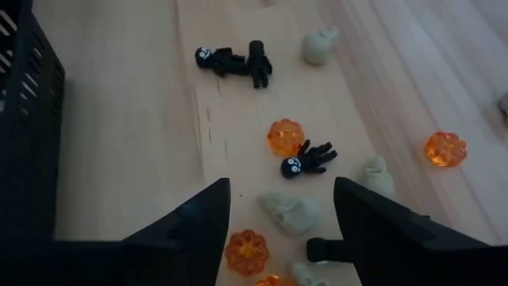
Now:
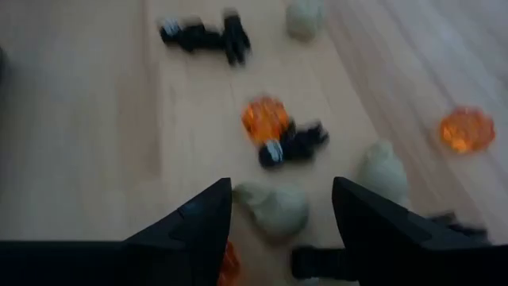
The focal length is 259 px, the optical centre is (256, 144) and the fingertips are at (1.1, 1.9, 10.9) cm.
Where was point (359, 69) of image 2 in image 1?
[363, 94]
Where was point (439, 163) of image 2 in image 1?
[422, 178]
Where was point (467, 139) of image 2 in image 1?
[445, 158]
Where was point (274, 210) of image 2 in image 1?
[292, 213]
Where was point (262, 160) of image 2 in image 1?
[283, 172]
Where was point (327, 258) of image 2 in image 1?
[332, 245]
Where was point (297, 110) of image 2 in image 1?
[312, 131]
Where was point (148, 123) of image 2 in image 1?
[189, 138]
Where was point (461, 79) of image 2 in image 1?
[444, 104]
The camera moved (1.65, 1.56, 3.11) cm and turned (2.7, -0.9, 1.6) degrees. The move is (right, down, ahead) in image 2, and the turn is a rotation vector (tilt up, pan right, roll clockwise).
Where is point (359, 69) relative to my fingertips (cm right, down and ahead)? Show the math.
Same point in image 1: (363, 94)
Lens distortion: small
With the camera's turn undone = (363, 94) rotated by (-2.7, 0.9, -1.6) degrees = (366, 103)
Parallax in y = 103 - 69 = 34 px
Pixels from centre = 103 - 144 = -41 px
Depth = (focal length · move down - pixels from centre · move ahead) / parallax = (259 · 1.56 - (-41) · 3.11) / 34 = (404.04 - (-127.51)) / 34 = 531.55 / 34 = 15.6 cm
Right of the camera = (x - centre x) · depth / focal length = (359 - 256) · 15.6 / 259 = 6.2 cm
Down from the camera = (y - centre y) · depth / focal length = (69 - 144) · 15.6 / 259 = -4.5 cm
Offset = (right, down, depth) - fingertips = (6.2, -4.5, 15.6) - (1.1, 1.9, 10.9) = (5.1, -6.4, 4.7) cm
Would closing now pinch that exact spot? no
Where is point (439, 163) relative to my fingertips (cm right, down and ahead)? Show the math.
Same point in image 1: (422, 178)
Lens distortion: small
With the camera's turn undone = (422, 178) rotated by (-2.7, 0.9, -1.6) degrees = (430, 186)
Parallax in y = 186 - 163 = 23 px
Pixels from centre = 186 - 144 = 42 px
Depth = (focal length · move down - pixels from centre · move ahead) / parallax = (259 · 1.56 - 42 · 3.11) / 23 = (404.04 - 130.62) / 23 = 273.42 / 23 = 11.9 cm
Right of the camera = (x - centre x) · depth / focal length = (439 - 256) · 11.9 / 259 = 8.4 cm
Down from the camera = (y - centre y) · depth / focal length = (163 - 144) · 11.9 / 259 = 0.9 cm
Offset = (right, down, depth) - fingertips = (8.4, 0.9, 11.9) - (1.1, 1.9, 10.9) = (7.3, -1.0, 1.0) cm
Would closing now pinch that exact spot? no
